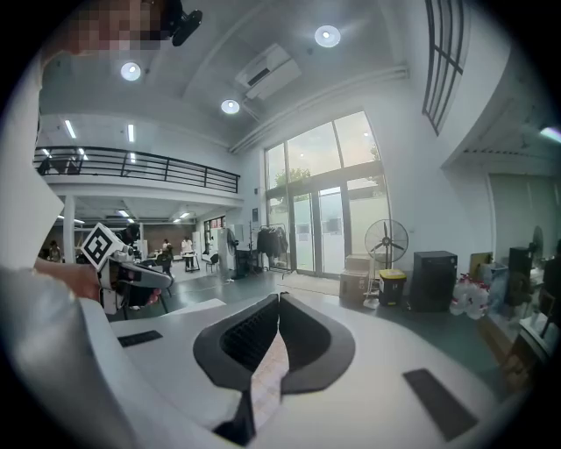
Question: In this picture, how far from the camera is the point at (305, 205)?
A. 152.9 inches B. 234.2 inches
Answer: A.

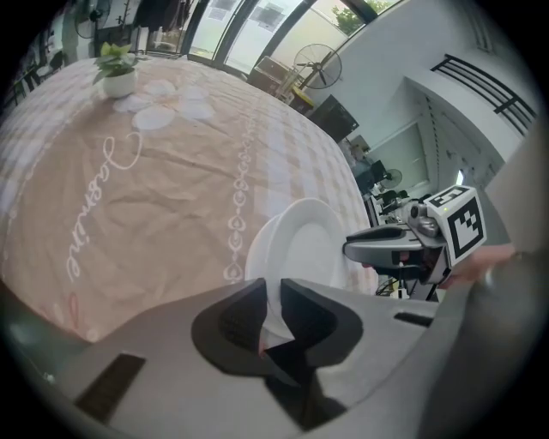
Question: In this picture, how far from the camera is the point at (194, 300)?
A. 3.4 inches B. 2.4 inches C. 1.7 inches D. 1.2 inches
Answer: B.

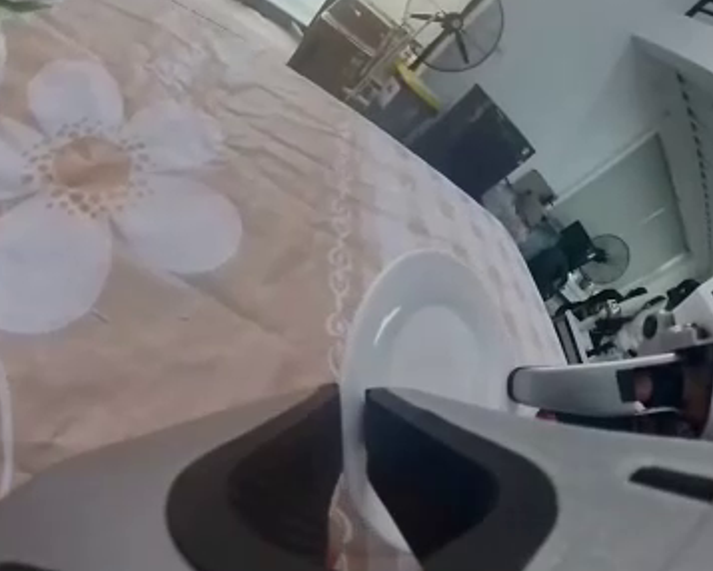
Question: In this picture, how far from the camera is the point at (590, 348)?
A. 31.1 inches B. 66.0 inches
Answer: B.

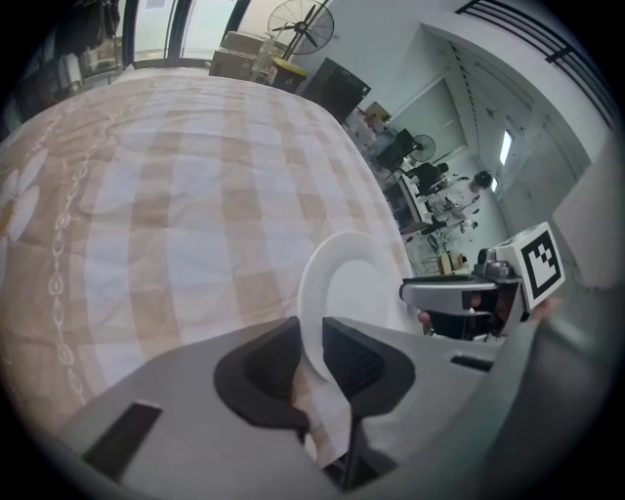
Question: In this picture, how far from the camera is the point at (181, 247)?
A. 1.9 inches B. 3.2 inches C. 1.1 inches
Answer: B.

